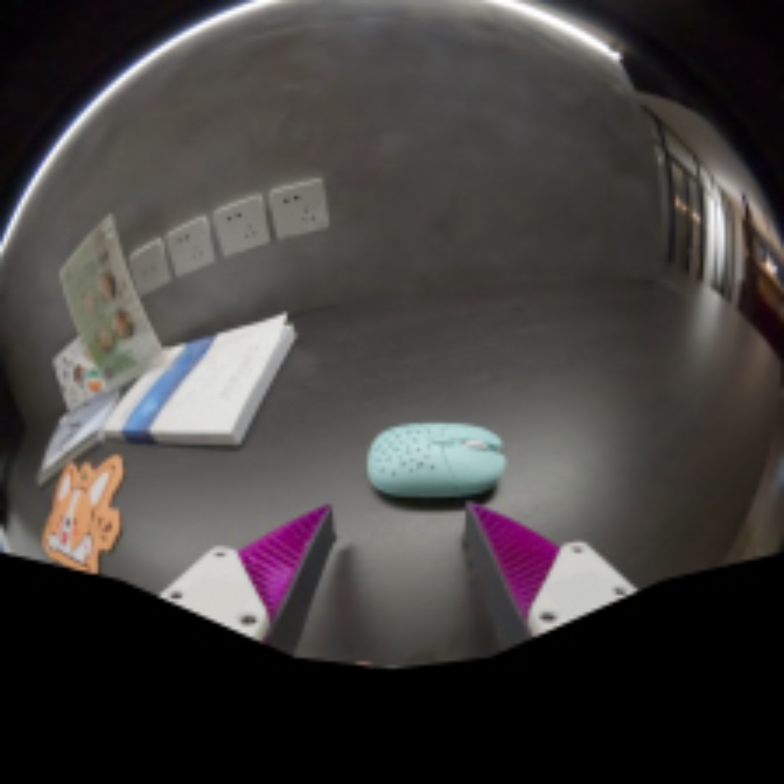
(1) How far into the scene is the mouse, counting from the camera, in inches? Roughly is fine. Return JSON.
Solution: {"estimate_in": 8}
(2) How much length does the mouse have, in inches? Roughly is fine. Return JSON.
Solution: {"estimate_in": 4}
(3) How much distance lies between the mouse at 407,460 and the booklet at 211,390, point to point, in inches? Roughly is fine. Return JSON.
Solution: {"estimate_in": 10}
